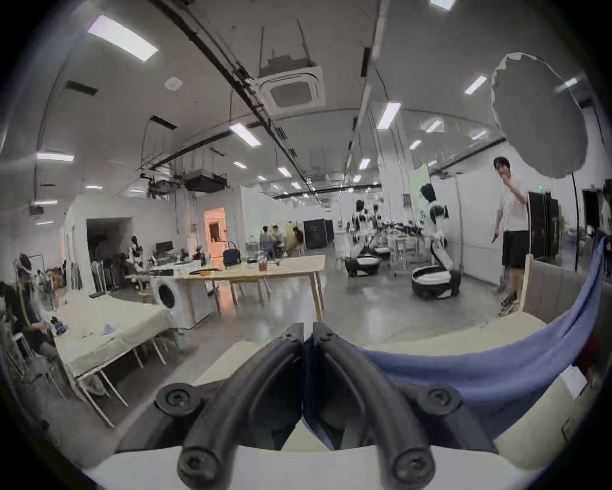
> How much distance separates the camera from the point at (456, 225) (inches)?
101.2in.
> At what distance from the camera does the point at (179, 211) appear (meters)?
6.344m.
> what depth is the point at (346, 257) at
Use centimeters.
372.8cm.
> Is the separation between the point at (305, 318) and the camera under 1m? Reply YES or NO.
NO.
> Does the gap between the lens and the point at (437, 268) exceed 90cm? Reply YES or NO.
YES.
